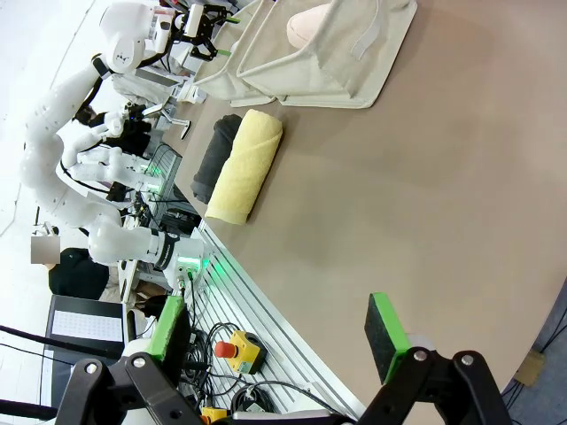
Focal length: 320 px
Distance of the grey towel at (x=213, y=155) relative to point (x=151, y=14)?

371 millimetres.

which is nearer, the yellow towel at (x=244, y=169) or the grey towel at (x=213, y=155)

The yellow towel.

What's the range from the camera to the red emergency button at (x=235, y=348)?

661 millimetres.

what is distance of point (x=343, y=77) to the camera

392 millimetres.

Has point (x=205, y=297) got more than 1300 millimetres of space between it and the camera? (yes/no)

No.

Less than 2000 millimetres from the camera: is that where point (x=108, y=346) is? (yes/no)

Yes.

